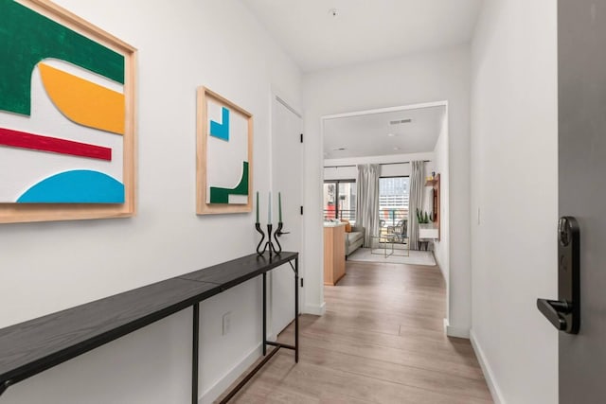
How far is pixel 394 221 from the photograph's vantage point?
8344 mm

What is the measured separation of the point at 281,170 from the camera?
2.65 meters

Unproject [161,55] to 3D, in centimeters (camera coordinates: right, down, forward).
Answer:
(-69, -71, 141)

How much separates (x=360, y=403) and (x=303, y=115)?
2.59m

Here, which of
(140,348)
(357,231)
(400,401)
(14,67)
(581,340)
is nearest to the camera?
(581,340)

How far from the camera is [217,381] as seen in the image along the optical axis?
1.75 meters

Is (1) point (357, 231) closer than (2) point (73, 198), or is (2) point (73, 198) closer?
(2) point (73, 198)

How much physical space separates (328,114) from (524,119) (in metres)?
2.03

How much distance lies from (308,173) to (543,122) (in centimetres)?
223

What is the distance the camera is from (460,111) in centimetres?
259

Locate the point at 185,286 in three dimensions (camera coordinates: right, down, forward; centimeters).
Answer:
(-53, 38, 131)

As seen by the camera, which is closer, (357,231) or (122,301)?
(122,301)

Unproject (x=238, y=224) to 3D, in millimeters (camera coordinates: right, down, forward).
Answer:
(-442, 155, 1981)

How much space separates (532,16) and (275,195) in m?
1.88

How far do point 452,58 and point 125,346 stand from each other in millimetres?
3192

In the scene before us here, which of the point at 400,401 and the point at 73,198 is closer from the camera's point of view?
the point at 73,198

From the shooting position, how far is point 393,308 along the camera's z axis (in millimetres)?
3238

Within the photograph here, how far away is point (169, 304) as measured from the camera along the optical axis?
3.50ft

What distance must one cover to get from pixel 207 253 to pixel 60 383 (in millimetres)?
829

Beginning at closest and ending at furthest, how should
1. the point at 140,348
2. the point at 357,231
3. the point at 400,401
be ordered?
the point at 140,348 < the point at 400,401 < the point at 357,231

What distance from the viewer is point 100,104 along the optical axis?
112cm

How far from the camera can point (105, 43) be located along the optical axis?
1144mm

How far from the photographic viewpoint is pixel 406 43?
2.60 metres
